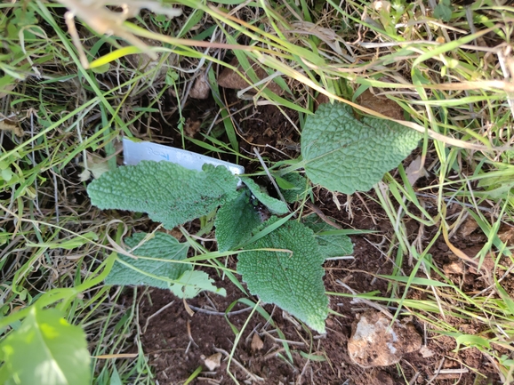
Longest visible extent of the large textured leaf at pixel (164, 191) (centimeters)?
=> 10.5
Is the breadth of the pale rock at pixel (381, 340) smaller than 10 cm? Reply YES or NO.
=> YES
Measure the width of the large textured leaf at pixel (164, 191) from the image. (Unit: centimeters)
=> 4.5
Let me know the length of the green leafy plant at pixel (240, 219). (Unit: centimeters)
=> 23.0
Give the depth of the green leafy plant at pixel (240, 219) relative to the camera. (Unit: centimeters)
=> 42.9
